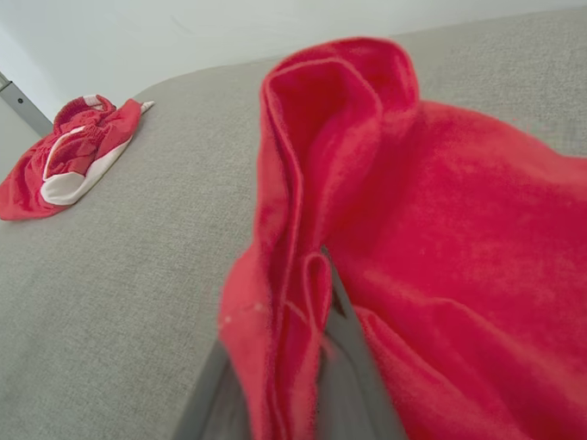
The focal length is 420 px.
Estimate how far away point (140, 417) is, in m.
0.206
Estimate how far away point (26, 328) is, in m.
0.304
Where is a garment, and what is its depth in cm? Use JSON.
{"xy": [66, 161], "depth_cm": 39.1}
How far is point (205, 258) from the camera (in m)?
0.251
